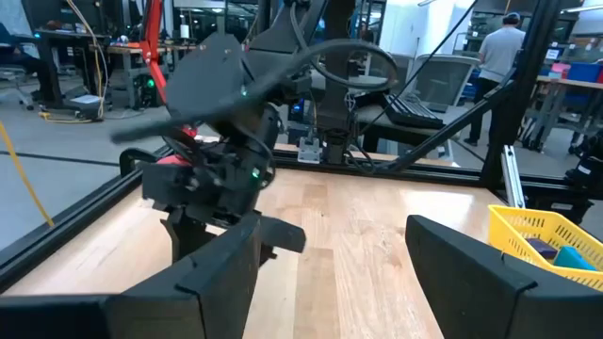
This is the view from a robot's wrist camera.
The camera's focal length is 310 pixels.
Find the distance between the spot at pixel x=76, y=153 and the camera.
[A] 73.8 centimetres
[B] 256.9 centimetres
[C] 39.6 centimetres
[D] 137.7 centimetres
B
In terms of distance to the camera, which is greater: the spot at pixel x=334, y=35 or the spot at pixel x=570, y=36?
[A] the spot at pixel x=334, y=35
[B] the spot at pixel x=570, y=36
B
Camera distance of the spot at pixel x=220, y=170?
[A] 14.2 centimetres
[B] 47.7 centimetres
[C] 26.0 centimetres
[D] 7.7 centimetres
C
